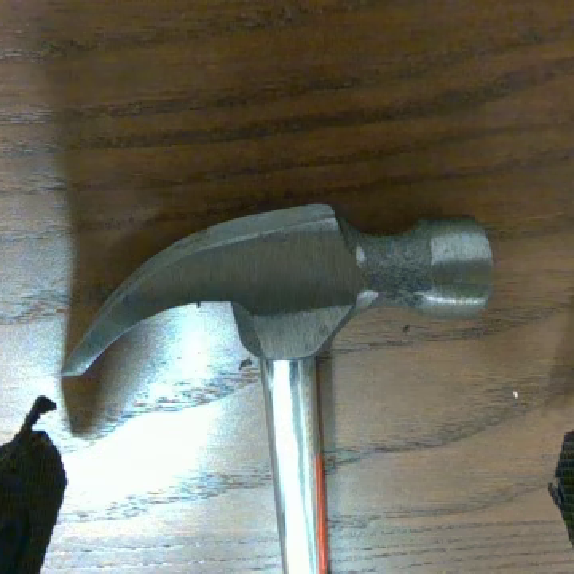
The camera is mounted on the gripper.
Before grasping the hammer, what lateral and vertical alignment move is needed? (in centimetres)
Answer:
0 to the left, 4 up
